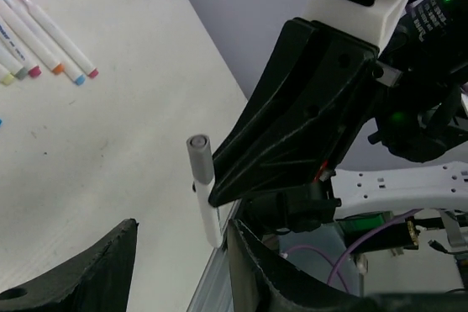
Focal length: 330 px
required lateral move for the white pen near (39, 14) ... Left
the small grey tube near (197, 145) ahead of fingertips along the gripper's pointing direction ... 4cm
